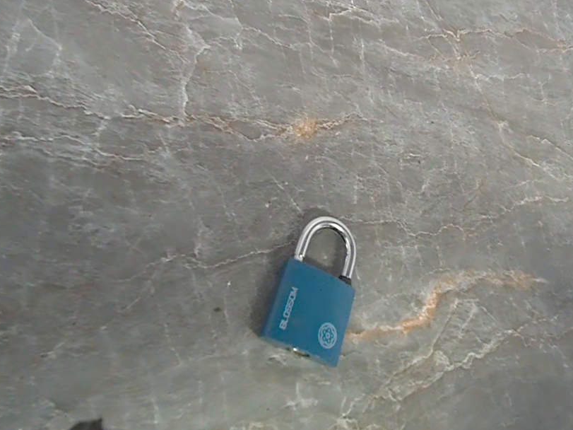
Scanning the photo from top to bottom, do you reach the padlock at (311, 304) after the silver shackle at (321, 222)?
yes
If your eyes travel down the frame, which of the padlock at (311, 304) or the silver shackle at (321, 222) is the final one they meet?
the padlock
